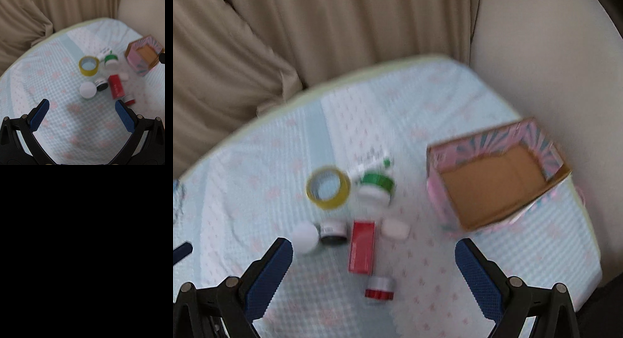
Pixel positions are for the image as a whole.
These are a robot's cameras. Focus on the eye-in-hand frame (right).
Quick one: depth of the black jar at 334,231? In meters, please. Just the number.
0.377

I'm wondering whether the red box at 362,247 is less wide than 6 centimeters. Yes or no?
Yes

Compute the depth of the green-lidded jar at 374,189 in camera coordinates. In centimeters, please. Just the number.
37.7

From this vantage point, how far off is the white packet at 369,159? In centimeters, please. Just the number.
42.2

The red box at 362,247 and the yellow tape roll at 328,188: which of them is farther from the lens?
yellow tape roll

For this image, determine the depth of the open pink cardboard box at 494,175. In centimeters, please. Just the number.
36.9

